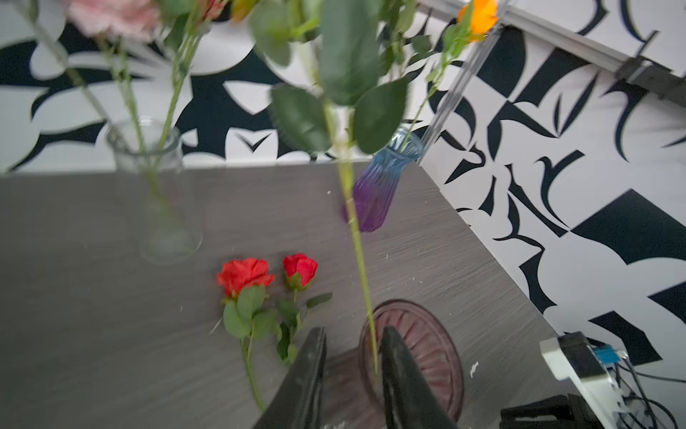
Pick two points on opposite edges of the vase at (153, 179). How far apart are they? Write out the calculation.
Real size ~ 21.1 cm
Opposite edges: (139, 122), (174, 263)
Size in the image = sqrt((174 - 139)**2 + (263 - 122)**2) = 145 px
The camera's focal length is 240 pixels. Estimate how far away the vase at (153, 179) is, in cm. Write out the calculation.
Depth = focal length * real size / size in the image = 240 * 21.1 / 145 = 34.9 cm
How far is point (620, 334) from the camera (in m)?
0.527
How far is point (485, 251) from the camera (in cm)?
67.4
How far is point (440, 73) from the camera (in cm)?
45.9
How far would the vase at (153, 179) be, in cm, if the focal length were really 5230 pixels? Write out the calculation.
Depth = focal length * real size / size in the image = 5230 * 21.1 / 145 = 761.1 cm
